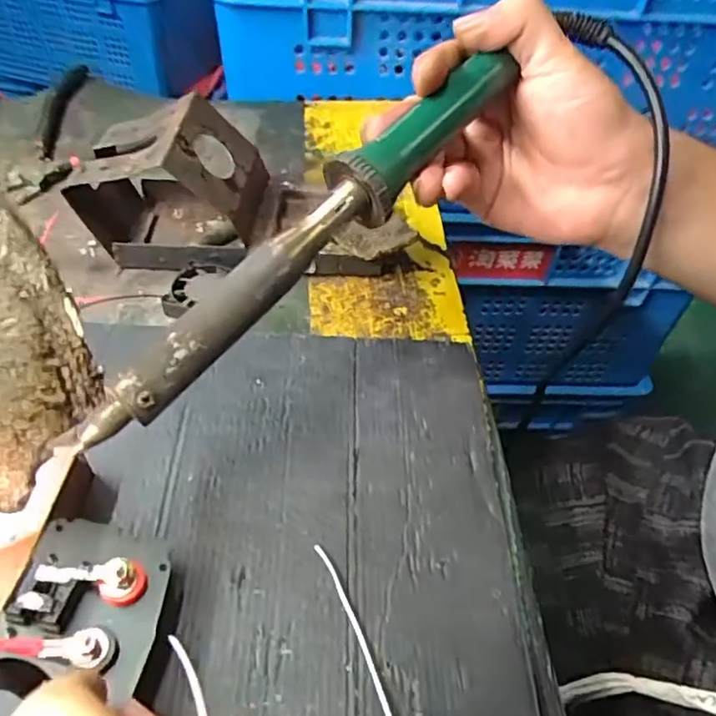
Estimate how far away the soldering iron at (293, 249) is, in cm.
23.4
